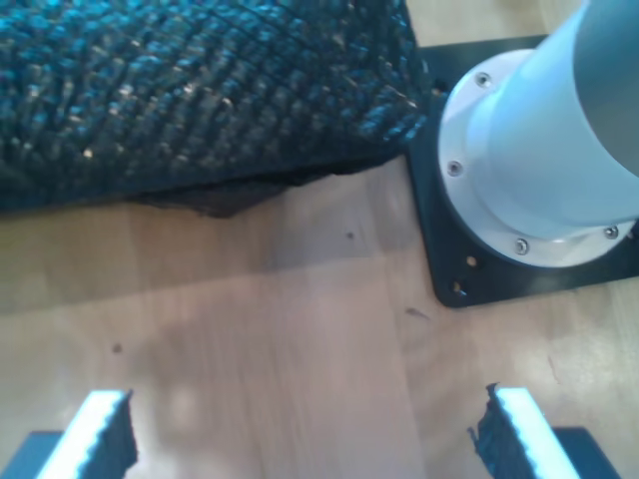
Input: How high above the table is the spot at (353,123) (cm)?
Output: Its height is 9.7 cm.
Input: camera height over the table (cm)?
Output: It's 31.7 cm up.
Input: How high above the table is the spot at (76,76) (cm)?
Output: It's 9.8 cm up.
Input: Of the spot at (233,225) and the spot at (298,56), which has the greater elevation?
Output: The spot at (298,56) is higher.
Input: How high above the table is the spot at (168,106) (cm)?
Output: Its height is 9.8 cm.
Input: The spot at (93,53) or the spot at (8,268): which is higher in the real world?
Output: The spot at (93,53) is higher.
